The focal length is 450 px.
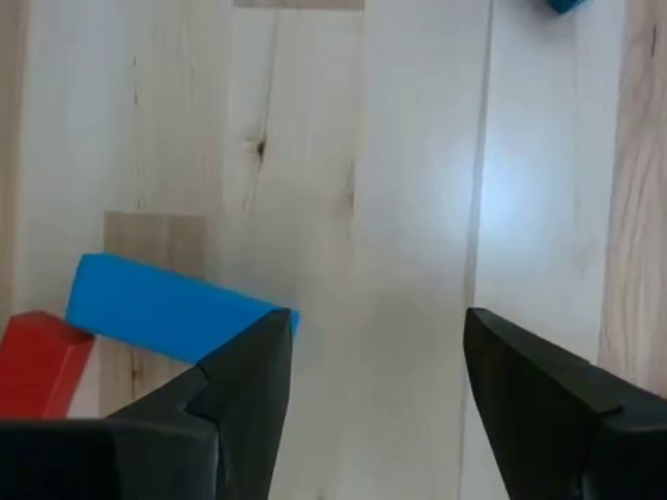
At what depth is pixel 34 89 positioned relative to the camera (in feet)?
0.54

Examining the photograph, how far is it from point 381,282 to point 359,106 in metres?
0.06

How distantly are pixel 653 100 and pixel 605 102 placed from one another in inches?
0.63

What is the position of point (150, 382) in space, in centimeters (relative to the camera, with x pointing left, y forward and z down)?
(6.7, 16.4, 4.8)

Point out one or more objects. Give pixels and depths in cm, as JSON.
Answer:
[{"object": "red block", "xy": [27, 370], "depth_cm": 15.0}, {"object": "blue block", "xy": [167, 313], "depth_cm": 14.7}]

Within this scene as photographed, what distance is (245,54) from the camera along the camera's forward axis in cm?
15.8

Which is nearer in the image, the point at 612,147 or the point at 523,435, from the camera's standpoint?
the point at 523,435

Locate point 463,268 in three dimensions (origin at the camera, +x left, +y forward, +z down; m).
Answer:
(-0.045, 0.156, 0.006)

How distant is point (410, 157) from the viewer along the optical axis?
0.16m

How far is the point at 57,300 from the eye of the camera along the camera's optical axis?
16.5cm

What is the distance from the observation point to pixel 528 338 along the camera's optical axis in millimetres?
87

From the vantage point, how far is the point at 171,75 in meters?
0.16

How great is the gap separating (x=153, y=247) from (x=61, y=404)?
0.06m

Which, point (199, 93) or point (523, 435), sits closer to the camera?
point (523, 435)

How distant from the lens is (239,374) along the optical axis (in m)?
0.07

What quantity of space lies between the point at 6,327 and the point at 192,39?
0.13 metres

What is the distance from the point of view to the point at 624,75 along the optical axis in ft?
0.50
